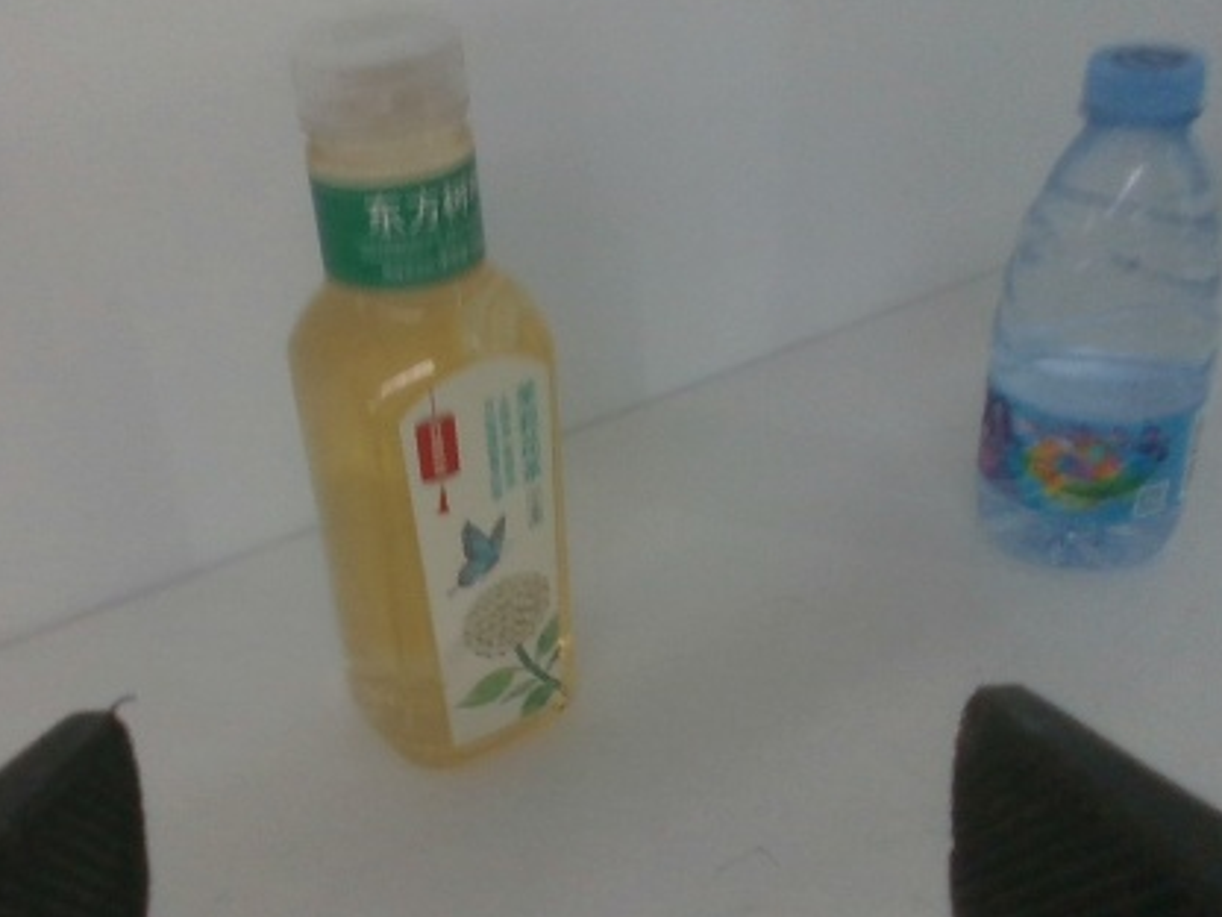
### Who's farther from the camera here, the cap seen at (x=398, y=89) or the bottle seen at (x=1103, y=354)? Reply in plain English.
Looking at the cap seen at (x=398, y=89) and the bottle seen at (x=1103, y=354), the one further back is the bottle.

### will need to grip the bottle seen at (x=1103, y=354), how wide is it
Report lengths in centimetres. Reply in plain English.
Width-wise, the bottle seen at (x=1103, y=354) comes in at 6.2 centimetres.

### I'm wondering how far the bottle seen at (x=1103, y=354) is from the cap seen at (x=398, y=89). Report lengths in centimetres. Reply in plain English.
The segment joining the cap seen at (x=398, y=89) and the bottle seen at (x=1103, y=354) has a length of 23.7 centimetres.

### How long does the bottle seen at (x=1103, y=354) measure from end to end (centimetres)? Reply in plain English.
The physical length of the bottle seen at (x=1103, y=354) comes to roughly 16.3 centimetres.

